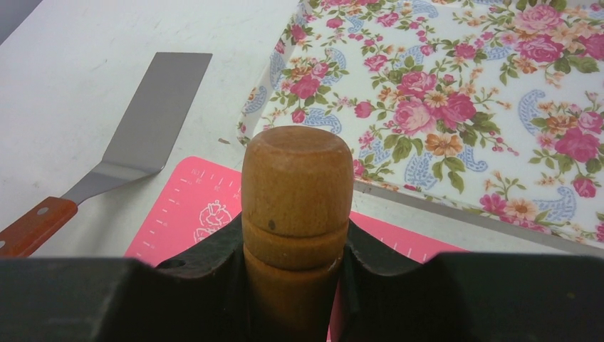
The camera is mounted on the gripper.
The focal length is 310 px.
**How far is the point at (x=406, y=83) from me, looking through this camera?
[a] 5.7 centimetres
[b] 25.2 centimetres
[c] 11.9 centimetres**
b

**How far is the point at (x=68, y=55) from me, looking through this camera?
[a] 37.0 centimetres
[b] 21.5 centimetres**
a

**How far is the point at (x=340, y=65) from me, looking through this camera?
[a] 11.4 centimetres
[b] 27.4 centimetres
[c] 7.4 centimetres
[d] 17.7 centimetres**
b

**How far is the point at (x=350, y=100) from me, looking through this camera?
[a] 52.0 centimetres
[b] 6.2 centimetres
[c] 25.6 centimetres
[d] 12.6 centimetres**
c

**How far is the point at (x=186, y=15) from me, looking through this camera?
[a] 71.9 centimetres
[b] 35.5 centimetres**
b

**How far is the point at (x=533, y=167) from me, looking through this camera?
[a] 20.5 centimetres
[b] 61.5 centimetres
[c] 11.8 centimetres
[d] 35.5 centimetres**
a

